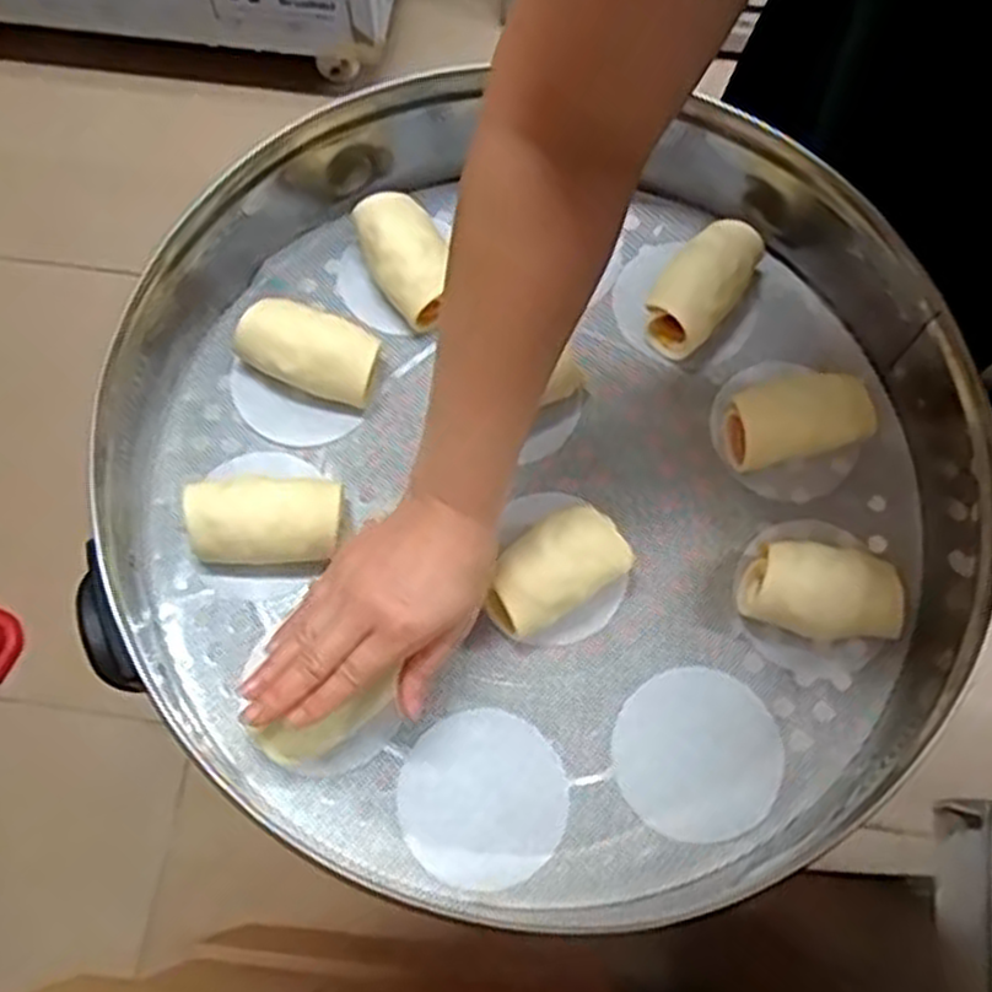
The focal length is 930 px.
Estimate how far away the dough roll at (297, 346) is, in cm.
62.4
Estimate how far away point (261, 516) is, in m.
0.564
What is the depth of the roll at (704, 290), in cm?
64.7
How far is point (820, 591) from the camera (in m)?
0.545
